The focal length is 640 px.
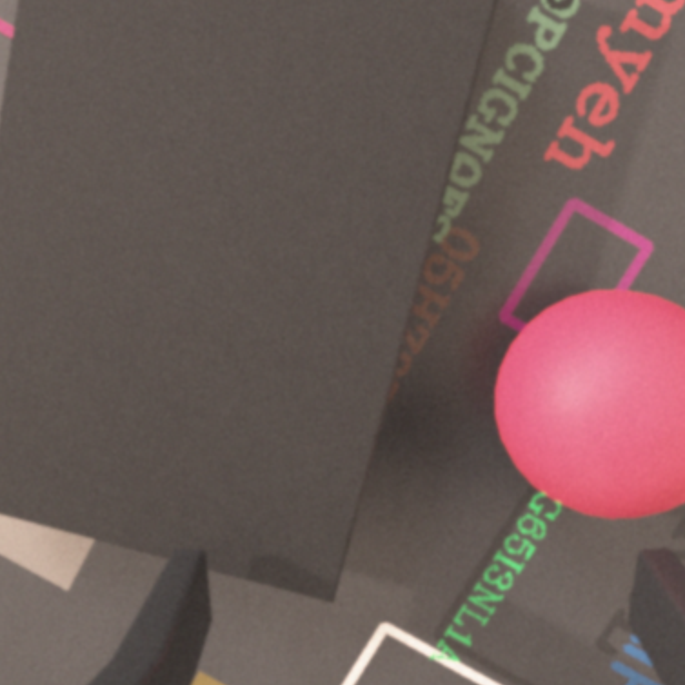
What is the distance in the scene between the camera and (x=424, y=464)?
0.486 ft

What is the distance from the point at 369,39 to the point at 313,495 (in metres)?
0.084

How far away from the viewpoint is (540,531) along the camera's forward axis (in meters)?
0.148

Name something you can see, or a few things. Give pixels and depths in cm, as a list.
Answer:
- ball (618, 404): 10.2 cm
- box (215, 198): 11.8 cm

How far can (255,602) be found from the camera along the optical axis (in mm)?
156

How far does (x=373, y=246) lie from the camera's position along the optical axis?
4.62 inches

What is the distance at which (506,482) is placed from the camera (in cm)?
14.7

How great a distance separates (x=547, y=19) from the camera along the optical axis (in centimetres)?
13.3

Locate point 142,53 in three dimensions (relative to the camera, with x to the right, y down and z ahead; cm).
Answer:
(-3.5, -5.1, 11.6)

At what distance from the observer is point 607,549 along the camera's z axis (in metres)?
0.148

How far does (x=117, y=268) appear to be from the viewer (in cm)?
12.1

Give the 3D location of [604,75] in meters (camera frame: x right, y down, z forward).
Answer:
(0.054, -0.056, 0.134)
